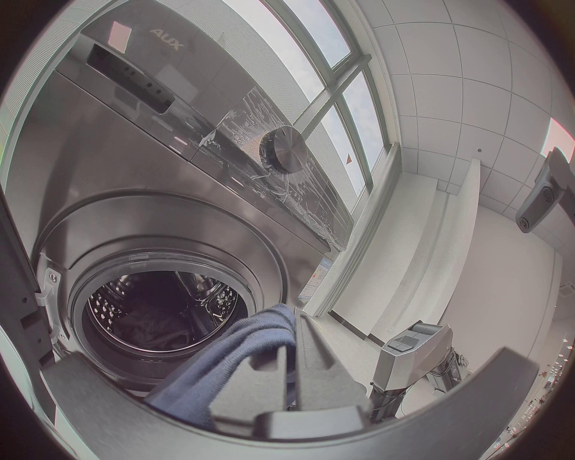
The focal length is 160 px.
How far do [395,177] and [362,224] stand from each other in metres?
1.188

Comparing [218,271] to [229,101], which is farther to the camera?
[218,271]

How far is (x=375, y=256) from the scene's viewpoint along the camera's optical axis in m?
2.205

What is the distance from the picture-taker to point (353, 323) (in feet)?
6.661

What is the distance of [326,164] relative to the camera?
1.369 meters

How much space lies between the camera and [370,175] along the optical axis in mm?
1932

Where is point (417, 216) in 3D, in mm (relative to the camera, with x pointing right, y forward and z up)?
(2077, 2018, 200)

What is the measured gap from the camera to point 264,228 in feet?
0.694

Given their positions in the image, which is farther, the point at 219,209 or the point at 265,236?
the point at 265,236

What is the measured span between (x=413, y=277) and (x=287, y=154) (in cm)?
267.2

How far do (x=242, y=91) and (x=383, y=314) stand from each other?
2795 mm

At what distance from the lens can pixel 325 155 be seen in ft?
4.310

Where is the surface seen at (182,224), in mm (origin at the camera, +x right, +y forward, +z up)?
(-113, 149, 6)

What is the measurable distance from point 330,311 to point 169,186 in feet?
8.611

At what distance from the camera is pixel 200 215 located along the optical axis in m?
0.157

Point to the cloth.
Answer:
[228,353]

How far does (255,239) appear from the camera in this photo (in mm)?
213
